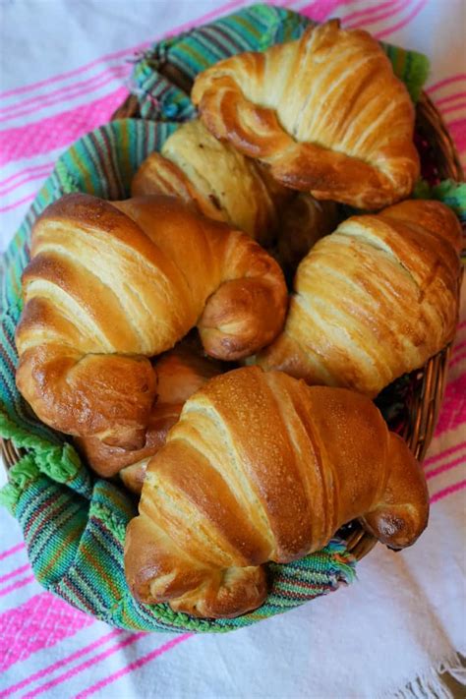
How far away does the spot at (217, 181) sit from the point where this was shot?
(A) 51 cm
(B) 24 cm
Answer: A
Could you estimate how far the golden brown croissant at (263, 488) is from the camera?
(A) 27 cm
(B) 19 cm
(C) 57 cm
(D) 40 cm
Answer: D
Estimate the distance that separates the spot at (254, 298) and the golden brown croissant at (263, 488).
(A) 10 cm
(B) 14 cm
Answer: A
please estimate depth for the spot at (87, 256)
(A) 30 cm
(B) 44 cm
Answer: B
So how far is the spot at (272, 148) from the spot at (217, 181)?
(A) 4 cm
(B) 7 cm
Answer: A
